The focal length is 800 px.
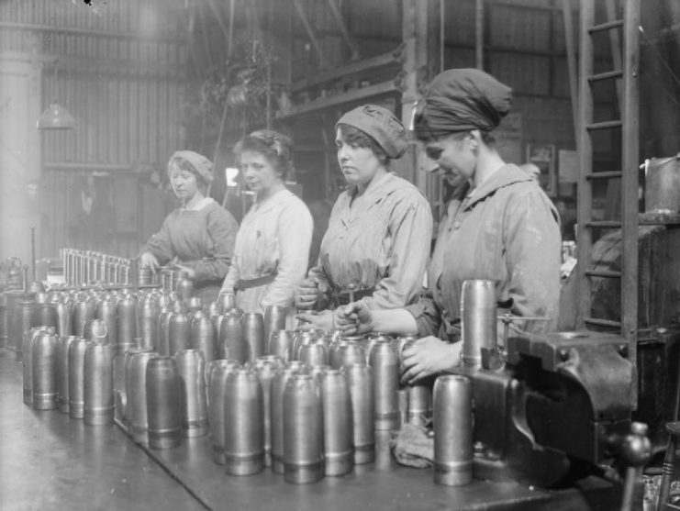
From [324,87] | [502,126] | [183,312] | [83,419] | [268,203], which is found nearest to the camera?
[83,419]

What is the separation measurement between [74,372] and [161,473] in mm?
689

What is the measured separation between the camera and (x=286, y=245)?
4094 millimetres

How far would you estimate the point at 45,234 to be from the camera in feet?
45.8

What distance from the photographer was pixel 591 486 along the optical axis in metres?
1.69

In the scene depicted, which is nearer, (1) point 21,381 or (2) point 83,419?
(2) point 83,419

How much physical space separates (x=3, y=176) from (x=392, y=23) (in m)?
7.08

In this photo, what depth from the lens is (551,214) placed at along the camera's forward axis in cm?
225

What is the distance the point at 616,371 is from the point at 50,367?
1.76 metres

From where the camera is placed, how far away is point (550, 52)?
42.8 ft

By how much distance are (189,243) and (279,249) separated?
4.57 ft

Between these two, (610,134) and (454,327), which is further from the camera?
(610,134)

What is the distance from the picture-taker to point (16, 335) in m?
3.51

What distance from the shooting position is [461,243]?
2352mm

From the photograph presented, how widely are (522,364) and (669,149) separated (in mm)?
7214

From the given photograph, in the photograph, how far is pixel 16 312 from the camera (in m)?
3.60

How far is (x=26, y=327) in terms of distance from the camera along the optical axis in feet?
11.1

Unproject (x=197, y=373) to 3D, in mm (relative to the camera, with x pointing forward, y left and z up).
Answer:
(2088, 373, -310)

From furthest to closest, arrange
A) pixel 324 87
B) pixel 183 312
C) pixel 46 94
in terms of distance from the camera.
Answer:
pixel 46 94 > pixel 324 87 > pixel 183 312

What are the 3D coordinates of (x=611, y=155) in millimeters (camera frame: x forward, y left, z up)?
(12836, -4380, 1613)

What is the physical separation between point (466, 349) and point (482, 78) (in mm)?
832

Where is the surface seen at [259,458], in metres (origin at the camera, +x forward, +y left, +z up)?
(1.76, 0.18, -0.45)

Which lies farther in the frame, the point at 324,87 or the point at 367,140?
the point at 324,87
